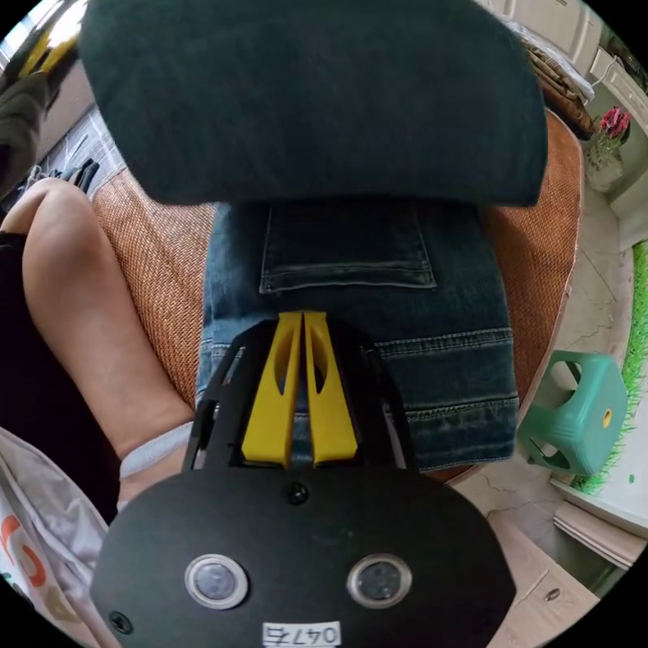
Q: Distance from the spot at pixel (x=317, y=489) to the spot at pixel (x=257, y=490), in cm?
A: 1.4 cm.
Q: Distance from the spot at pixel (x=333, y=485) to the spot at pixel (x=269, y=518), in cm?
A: 1.7 cm.
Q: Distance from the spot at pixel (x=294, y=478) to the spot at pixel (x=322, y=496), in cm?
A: 0.8 cm.
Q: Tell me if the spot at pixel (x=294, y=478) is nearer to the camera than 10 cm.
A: Yes.
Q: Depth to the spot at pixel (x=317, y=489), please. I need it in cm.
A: 4.6 cm.
